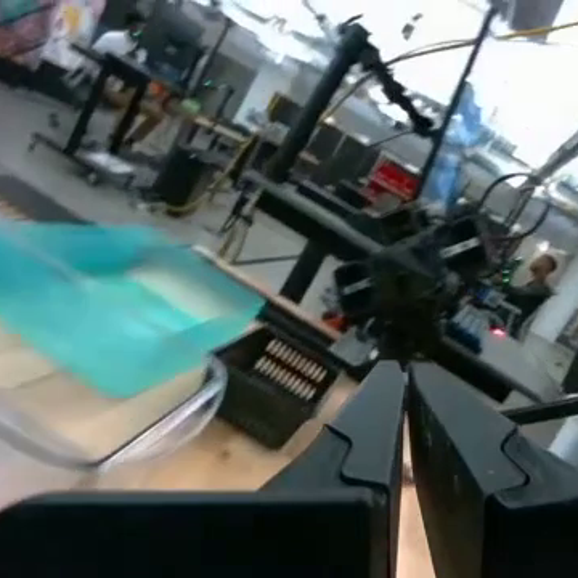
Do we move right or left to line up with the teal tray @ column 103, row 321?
left
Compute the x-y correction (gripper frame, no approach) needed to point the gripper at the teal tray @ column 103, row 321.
0.214m to the left, then 0.106m down
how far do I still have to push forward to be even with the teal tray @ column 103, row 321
0.281m
